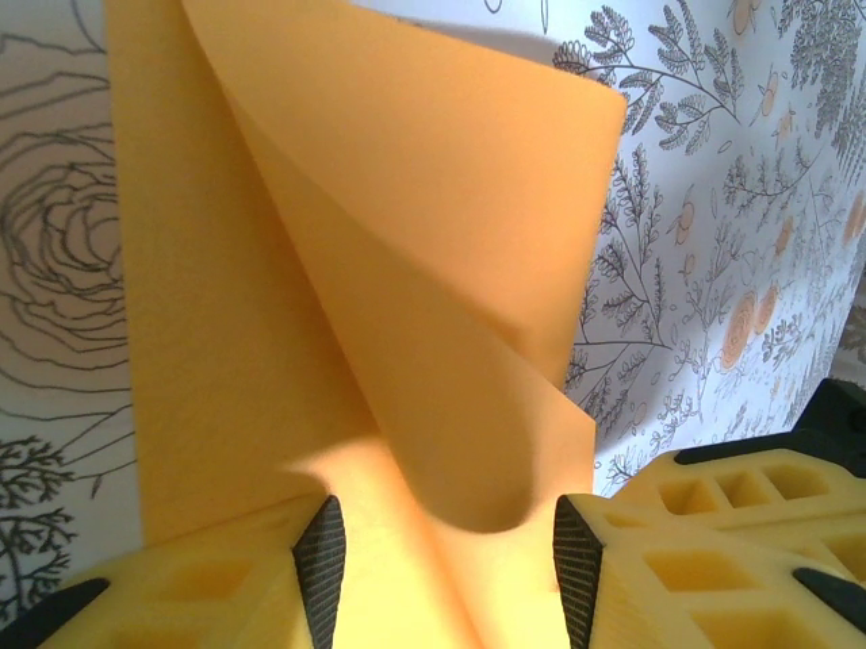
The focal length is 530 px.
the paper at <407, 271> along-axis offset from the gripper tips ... 1.5 centimeters
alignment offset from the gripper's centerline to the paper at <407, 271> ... left 0.7 centimeters and up 4.1 centimeters
